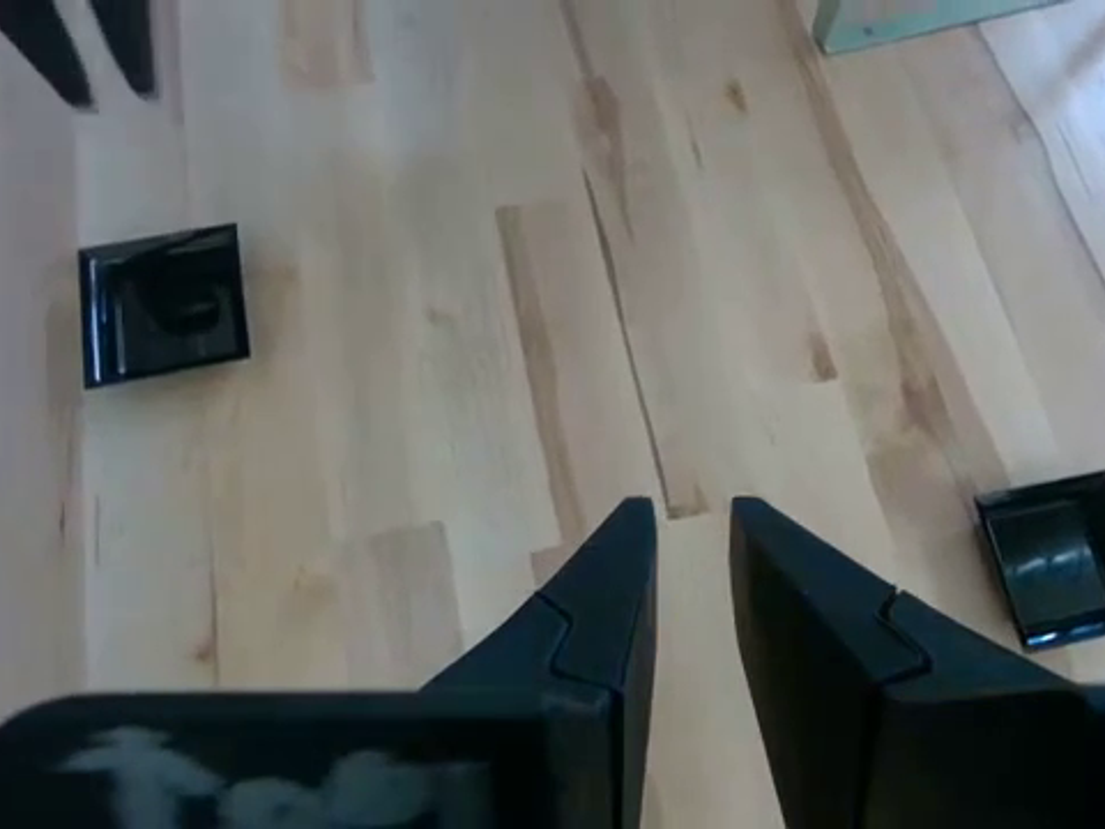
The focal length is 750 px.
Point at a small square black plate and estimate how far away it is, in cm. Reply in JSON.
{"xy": [1060, 533], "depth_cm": 30.3}
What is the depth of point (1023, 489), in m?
0.30
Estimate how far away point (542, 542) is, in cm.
29.5
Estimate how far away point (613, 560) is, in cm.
8.2
